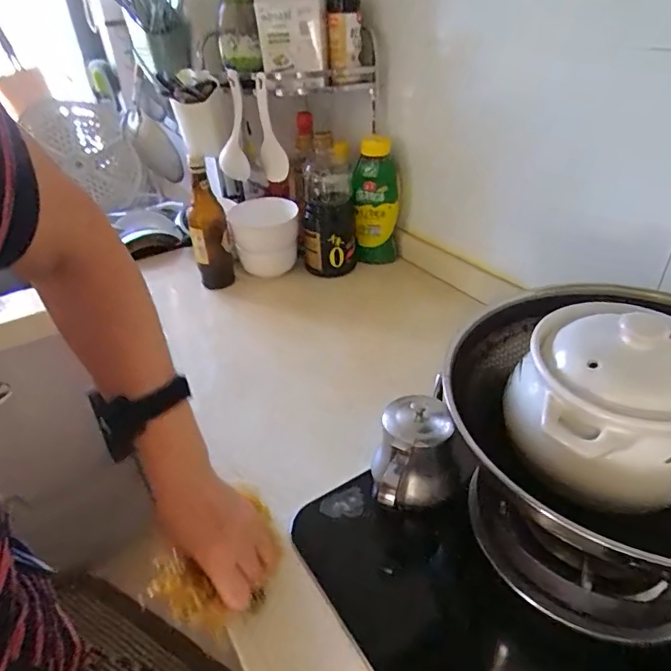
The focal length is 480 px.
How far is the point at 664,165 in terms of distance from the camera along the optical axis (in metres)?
0.785

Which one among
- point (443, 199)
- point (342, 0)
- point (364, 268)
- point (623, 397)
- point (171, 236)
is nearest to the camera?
point (623, 397)

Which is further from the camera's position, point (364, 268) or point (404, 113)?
point (404, 113)

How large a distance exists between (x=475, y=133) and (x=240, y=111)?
501 millimetres

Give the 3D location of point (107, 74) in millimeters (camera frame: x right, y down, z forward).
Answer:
(-619, -710, 1315)

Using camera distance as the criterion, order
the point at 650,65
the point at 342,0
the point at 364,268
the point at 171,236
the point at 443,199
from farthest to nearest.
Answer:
the point at 443,199 → the point at 171,236 → the point at 364,268 → the point at 342,0 → the point at 650,65

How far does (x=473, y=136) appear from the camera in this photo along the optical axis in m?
1.057

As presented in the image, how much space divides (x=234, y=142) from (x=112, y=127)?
2.216 ft

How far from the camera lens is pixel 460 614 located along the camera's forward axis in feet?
1.767

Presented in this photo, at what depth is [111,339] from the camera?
39.9 centimetres

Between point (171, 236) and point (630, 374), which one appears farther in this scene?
point (171, 236)

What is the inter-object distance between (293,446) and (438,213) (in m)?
0.938

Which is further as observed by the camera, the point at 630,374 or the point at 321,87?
the point at 321,87

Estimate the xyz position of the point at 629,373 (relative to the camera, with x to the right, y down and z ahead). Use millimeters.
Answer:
(235, 30, 386)

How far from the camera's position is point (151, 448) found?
0.407 meters

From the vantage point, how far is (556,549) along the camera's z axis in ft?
1.463

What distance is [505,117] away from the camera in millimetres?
914

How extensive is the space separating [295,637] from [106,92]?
142.7 centimetres

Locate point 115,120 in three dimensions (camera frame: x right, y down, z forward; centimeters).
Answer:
(-61.9, -60.5, 136.1)

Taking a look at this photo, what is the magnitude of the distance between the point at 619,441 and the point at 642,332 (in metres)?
0.093

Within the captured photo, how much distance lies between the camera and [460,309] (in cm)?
85.3

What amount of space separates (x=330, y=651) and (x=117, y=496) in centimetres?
39.2

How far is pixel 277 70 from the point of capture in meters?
0.874
